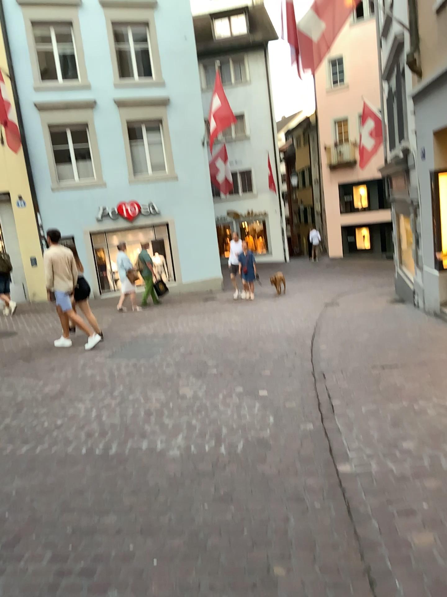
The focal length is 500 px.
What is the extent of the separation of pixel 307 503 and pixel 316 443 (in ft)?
2.64

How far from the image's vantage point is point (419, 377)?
461 cm

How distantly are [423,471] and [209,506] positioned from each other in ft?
4.12

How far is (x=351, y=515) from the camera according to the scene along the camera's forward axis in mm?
2502

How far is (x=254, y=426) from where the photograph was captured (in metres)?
3.78

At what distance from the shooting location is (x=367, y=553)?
7.23ft

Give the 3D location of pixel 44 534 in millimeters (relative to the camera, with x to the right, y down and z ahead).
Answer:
(-895, 1213, 2488)

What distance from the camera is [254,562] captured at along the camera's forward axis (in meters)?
2.18

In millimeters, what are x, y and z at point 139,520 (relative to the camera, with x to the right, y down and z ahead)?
(-428, 1179, 2566)

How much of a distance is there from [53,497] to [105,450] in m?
0.62

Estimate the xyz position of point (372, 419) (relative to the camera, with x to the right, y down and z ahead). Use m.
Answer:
(1.13, 0.96, 3.74)

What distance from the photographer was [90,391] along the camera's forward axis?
15.9 feet

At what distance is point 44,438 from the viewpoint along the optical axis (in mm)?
3725

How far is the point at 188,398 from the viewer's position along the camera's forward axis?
178 inches

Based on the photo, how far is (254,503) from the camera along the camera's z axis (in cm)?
267
